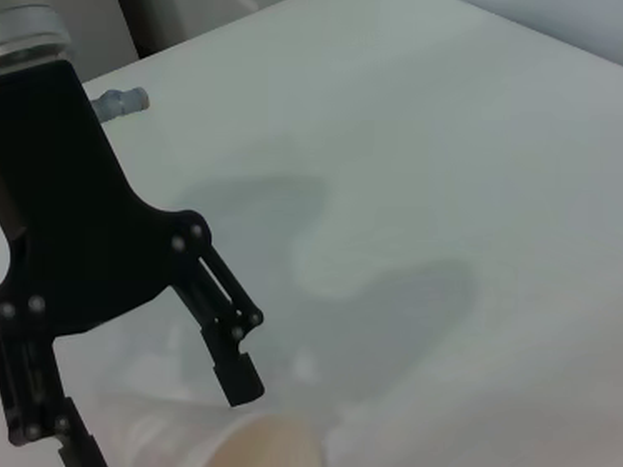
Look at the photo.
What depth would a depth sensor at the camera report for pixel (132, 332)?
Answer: Depth: 53.1 centimetres.
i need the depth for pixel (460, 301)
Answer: The depth is 50.1 centimetres.
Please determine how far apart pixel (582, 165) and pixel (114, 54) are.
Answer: I'd say 124.8 centimetres.
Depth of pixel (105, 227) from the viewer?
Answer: It's 34.3 centimetres away.
